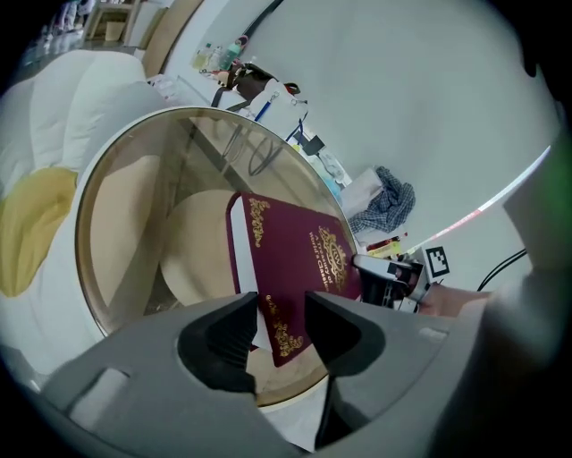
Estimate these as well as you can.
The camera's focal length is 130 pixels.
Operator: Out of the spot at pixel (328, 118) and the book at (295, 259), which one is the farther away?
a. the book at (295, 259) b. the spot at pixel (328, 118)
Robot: b
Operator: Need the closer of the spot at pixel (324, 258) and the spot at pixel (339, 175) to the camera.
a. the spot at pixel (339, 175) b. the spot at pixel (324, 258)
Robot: b
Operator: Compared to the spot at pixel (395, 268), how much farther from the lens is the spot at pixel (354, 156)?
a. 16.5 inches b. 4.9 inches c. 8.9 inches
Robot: a
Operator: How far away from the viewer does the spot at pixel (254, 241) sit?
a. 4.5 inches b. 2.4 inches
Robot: a
